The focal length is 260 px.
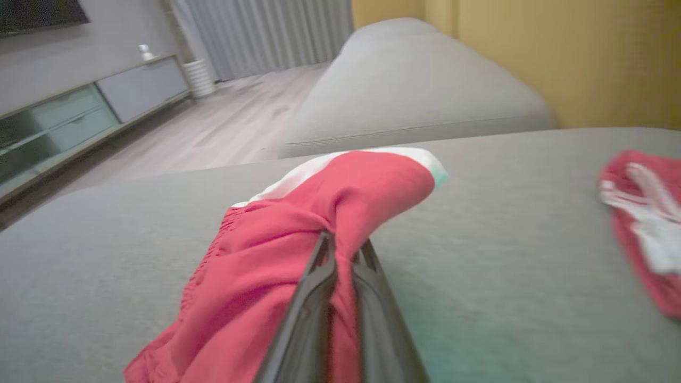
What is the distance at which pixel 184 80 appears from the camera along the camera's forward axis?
253.6cm

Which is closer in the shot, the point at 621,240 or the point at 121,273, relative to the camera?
the point at 621,240

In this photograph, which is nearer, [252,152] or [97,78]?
[252,152]

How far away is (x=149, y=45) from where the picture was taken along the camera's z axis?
2434 mm

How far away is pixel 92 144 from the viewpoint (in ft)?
5.628

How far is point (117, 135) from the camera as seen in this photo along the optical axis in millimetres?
2198

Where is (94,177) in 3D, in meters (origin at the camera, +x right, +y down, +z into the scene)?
(-1.541, -0.220, 1.584)

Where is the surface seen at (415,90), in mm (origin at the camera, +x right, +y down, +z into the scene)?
(155, -256, 542)

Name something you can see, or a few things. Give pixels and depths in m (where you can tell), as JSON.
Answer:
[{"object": "low cabinet", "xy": [80, 111], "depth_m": 1.642}, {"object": "fabric", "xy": [298, 250]}]

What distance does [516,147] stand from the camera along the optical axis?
0.934 feet

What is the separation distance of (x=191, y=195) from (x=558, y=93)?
64.5 cm

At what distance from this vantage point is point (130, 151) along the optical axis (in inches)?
73.26

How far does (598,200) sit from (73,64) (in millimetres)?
2919

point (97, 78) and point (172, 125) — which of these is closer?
point (97, 78)

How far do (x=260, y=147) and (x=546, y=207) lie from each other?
55.56 inches

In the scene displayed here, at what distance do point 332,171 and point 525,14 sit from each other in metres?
0.758

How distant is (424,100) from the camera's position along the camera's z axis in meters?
0.508

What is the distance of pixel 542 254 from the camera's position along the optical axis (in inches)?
6.70
